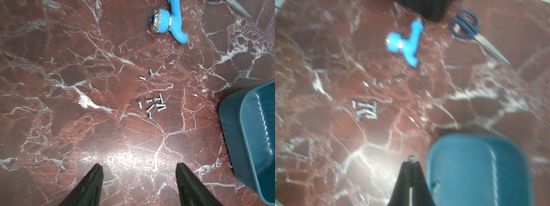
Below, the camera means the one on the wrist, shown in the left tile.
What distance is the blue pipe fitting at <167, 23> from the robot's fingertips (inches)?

9.7 in

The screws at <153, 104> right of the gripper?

Yes

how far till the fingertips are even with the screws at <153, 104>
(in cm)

16.3 cm

